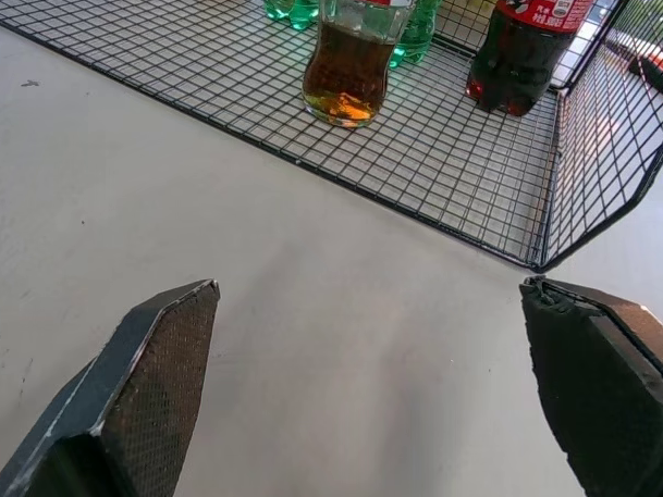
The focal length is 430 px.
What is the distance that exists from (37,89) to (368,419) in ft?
0.791

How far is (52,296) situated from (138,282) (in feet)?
0.095

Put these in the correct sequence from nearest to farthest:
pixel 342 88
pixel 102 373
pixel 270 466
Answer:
pixel 102 373 → pixel 270 466 → pixel 342 88

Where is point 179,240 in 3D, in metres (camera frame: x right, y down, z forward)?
(-0.065, -0.003, 0.182)

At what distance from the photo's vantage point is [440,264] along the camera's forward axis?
20.9 centimetres

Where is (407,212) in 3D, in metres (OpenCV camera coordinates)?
(0.041, -0.019, 0.232)

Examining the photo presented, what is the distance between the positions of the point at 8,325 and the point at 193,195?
91 millimetres

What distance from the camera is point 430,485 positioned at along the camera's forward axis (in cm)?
13.6

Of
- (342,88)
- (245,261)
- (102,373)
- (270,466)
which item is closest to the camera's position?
(102,373)

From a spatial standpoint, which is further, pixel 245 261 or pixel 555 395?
pixel 245 261

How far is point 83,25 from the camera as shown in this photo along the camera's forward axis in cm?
28.4

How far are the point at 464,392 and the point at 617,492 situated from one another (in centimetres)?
9.5

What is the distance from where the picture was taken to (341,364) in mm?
158

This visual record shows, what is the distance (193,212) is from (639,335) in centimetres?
17.2

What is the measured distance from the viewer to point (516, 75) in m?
0.323

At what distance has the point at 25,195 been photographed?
180 mm

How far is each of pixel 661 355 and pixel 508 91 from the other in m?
0.316

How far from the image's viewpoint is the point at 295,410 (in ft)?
0.467

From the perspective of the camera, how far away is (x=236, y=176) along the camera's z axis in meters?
0.219

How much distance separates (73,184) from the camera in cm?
19.1

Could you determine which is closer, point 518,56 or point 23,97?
point 23,97

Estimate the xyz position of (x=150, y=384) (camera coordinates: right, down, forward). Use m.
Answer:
(-0.029, 0.022, 0.067)

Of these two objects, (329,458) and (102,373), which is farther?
(329,458)
